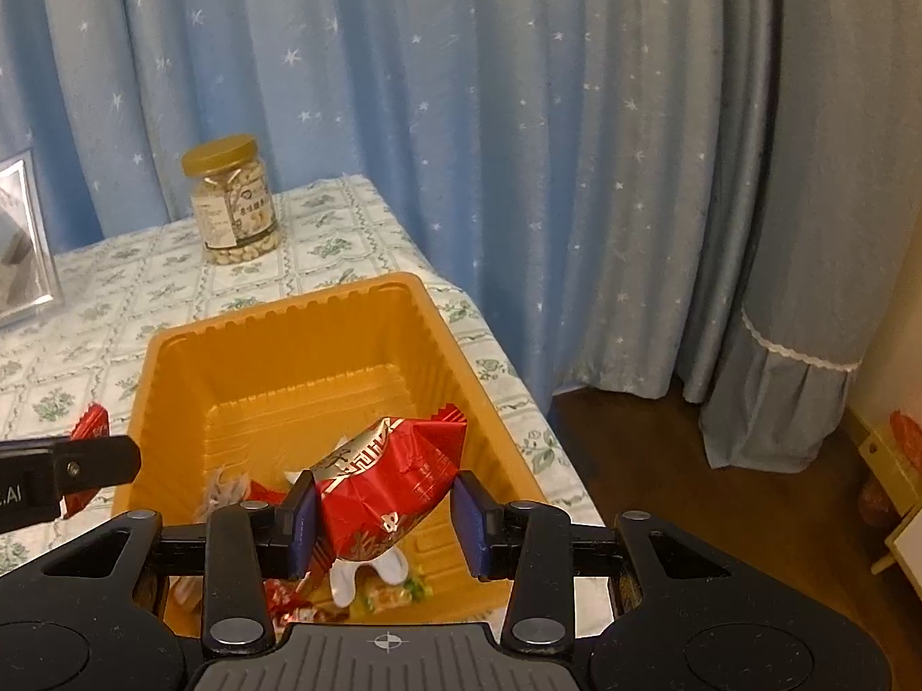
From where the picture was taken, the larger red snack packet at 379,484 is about 0.131 metres away.
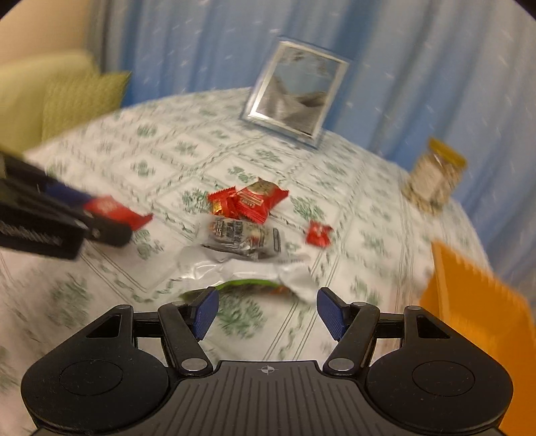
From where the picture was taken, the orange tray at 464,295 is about 0.219 metres away.
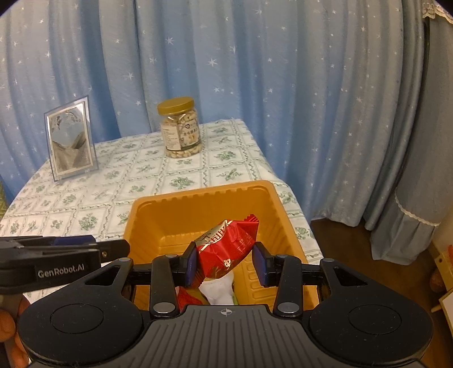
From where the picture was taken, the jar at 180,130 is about 0.481 metres away.
